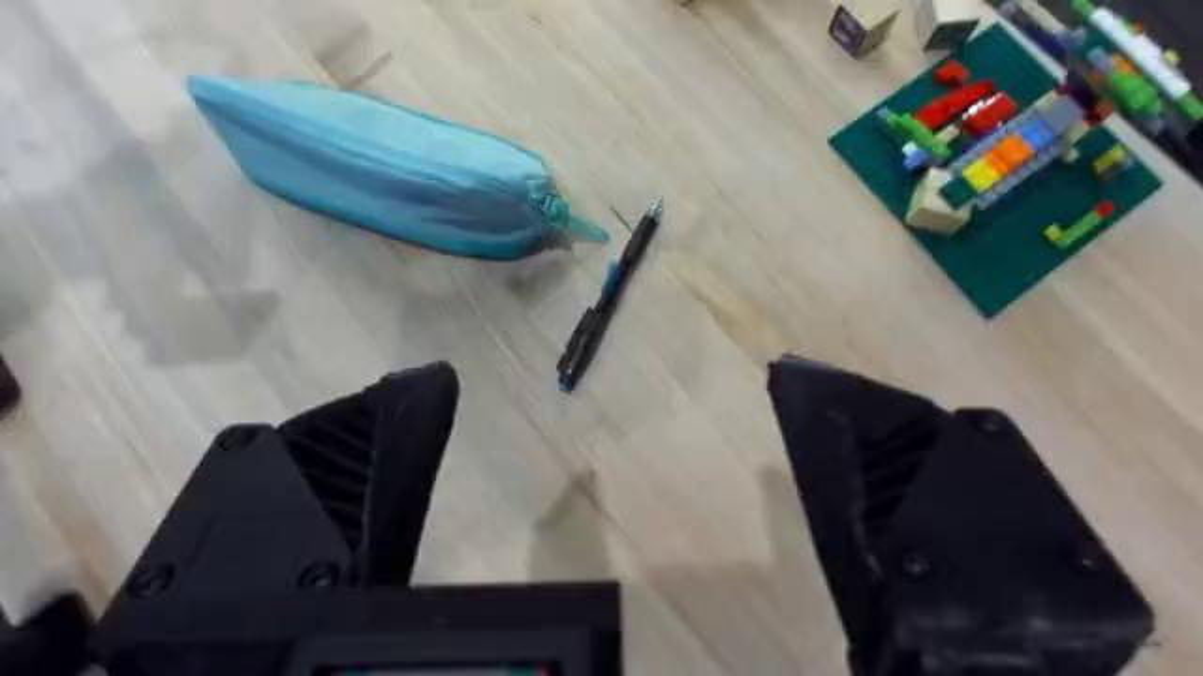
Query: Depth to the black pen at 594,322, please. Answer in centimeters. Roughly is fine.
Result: 45 centimeters or so.
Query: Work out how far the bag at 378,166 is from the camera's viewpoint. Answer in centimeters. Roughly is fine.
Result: 39 centimeters or so.
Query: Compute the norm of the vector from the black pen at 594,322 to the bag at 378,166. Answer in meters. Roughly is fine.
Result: Approximately 0.16 meters.
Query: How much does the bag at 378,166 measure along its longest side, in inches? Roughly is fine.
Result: Roughly 10 inches at its longest.
